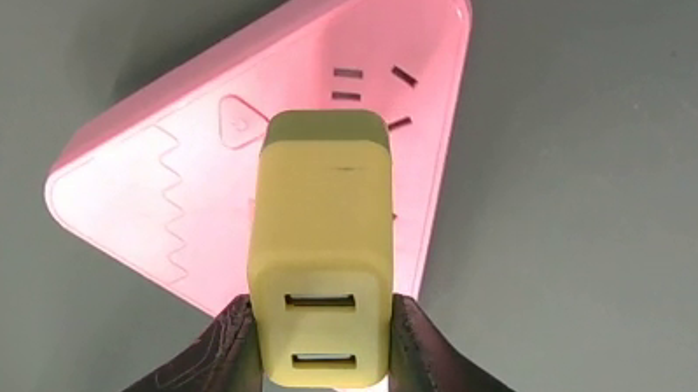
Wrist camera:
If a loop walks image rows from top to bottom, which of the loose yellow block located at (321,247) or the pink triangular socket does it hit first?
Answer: The pink triangular socket.
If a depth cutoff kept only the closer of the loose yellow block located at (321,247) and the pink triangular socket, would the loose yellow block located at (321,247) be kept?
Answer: Yes.
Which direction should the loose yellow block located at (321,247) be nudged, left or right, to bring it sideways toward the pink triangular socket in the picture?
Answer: Left.
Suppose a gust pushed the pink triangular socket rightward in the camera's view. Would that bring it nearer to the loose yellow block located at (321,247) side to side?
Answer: Yes.
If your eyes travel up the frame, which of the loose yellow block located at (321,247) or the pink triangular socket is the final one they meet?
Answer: The pink triangular socket.
